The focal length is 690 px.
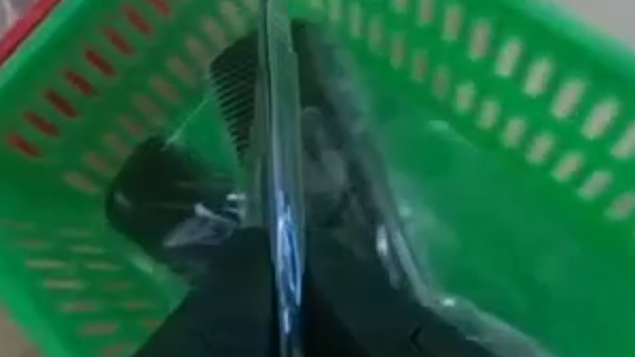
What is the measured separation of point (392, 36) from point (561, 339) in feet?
0.268

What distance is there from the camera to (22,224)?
15.7 cm

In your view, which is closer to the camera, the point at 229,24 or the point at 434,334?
the point at 434,334

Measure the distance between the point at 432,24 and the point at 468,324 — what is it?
0.071 metres

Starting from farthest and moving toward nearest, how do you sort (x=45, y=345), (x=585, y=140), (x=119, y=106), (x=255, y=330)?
(x=119, y=106) → (x=585, y=140) → (x=45, y=345) → (x=255, y=330)

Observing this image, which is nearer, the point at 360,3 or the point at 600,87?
the point at 600,87

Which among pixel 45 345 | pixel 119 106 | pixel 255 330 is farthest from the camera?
pixel 119 106

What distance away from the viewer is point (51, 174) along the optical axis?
172 millimetres

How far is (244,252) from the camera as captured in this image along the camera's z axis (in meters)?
0.094

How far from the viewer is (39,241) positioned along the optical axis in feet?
0.519

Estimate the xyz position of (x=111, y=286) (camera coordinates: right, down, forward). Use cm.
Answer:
(-5.2, 2.7, 16.9)

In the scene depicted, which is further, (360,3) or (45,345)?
(360,3)

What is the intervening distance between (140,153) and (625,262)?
12.6cm

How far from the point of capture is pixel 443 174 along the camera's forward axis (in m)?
0.184

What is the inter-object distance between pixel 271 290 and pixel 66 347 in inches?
2.72

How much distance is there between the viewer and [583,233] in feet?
0.575

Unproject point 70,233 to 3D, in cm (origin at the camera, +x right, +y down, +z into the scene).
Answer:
(-6.5, 1.5, 17.6)

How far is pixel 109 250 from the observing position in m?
0.186

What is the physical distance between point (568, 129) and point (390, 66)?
0.049 meters

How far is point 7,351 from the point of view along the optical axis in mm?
194

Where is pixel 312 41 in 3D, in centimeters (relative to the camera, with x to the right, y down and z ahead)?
(-0.2, -3.7, 18.4)

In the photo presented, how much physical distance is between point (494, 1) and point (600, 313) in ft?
0.260

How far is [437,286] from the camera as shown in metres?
0.177
